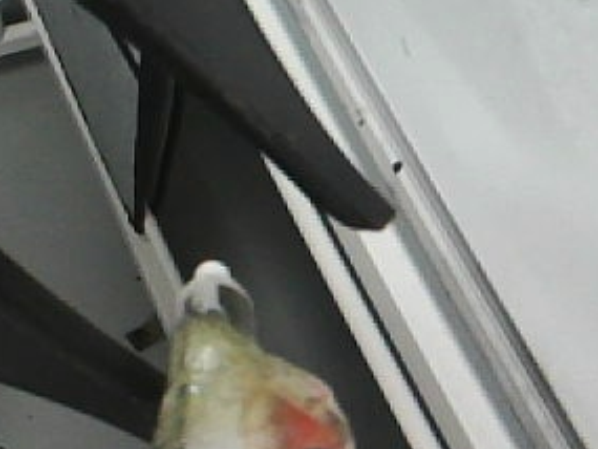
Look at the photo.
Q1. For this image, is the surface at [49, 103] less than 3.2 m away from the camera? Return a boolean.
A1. True

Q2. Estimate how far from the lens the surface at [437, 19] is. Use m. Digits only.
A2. 0.284

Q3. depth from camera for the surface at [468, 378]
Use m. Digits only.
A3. 0.342

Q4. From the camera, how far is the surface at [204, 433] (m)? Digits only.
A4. 0.121

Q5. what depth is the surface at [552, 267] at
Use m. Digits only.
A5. 0.271

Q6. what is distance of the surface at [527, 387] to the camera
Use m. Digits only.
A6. 0.297

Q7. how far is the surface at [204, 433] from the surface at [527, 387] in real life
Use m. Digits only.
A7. 0.192

